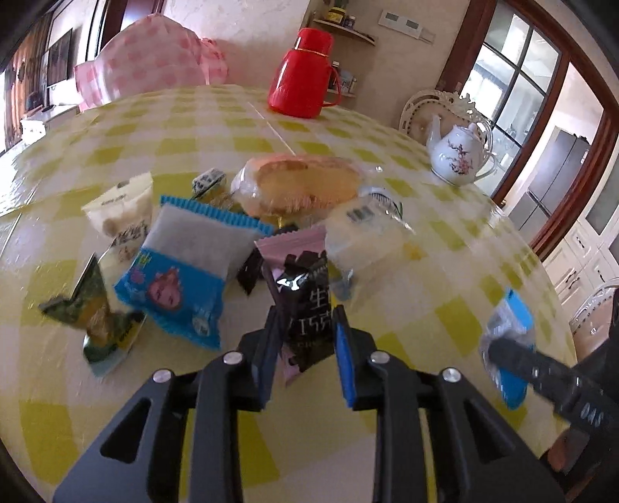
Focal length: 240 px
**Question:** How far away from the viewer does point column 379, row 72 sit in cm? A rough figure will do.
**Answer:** roughly 101 centimetres

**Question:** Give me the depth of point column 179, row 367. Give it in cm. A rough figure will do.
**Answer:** roughly 11 centimetres

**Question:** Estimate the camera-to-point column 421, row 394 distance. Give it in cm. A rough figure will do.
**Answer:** roughly 6 centimetres

